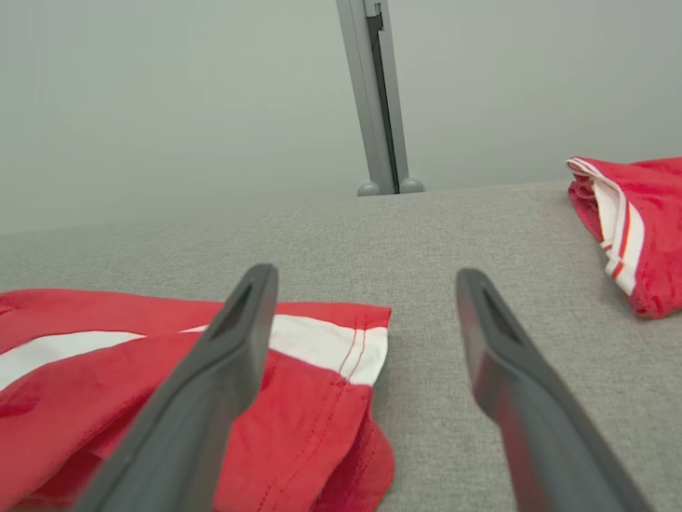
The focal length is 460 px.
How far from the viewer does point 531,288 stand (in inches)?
11.06

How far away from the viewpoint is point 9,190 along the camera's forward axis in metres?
0.919

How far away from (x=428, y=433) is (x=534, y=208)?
0.233 meters

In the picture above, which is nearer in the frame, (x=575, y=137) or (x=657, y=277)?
(x=657, y=277)

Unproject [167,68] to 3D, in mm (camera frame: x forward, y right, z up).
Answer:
(710, -265, 287)

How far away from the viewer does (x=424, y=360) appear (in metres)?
0.250

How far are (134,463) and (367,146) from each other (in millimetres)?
689

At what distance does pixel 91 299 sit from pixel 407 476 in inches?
8.35

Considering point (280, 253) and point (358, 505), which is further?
point (280, 253)

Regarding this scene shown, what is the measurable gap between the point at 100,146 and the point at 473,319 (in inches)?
34.45

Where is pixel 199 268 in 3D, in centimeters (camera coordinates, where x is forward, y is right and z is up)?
(38.1, -11.5, -1.0)

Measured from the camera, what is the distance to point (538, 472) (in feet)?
0.207

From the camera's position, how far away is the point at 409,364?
25.0 centimetres

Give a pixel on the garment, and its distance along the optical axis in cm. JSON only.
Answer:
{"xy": [86, 400], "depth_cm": 20.8}

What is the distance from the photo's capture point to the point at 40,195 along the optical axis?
0.912 metres

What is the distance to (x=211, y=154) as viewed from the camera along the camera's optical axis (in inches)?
30.75

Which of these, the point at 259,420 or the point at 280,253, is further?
the point at 280,253

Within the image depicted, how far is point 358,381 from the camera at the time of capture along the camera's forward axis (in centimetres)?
19.9
